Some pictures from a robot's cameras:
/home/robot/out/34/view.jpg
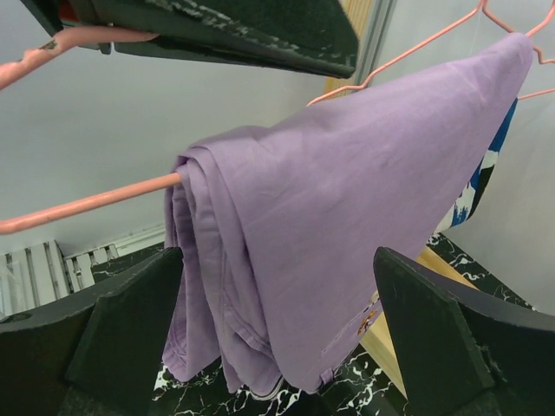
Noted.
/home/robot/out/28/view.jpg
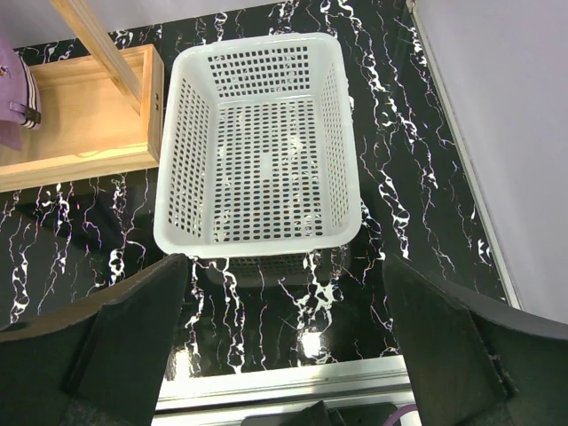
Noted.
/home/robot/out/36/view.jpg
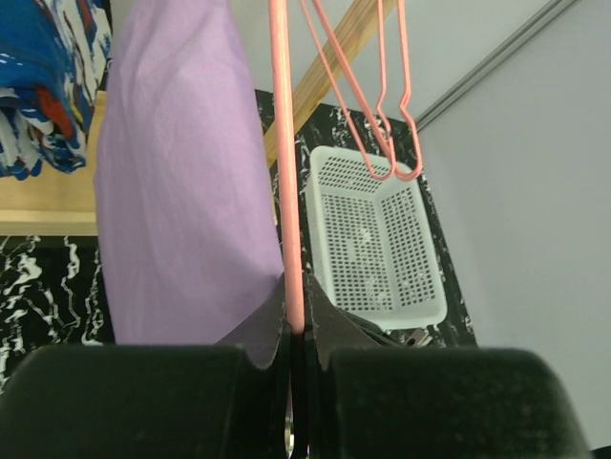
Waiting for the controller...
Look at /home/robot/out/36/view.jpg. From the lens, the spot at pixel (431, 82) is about 37 inches away.
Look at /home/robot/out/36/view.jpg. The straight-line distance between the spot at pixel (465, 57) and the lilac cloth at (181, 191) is 36 inches.
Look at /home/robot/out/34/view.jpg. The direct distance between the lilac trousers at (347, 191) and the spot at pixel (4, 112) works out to 22 inches.
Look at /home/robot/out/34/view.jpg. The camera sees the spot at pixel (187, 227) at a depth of 5 inches.
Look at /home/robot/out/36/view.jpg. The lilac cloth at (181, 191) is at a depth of 7 inches.
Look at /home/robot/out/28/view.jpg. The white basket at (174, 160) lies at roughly 20 inches from the camera.
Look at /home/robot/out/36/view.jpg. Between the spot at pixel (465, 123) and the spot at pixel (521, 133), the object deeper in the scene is the spot at pixel (465, 123).
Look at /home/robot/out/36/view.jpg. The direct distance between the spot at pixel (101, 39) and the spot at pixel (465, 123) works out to 32 inches.
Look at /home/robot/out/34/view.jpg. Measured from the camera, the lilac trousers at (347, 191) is 6 inches away.
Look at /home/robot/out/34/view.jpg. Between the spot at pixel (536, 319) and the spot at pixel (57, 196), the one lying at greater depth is the spot at pixel (57, 196).
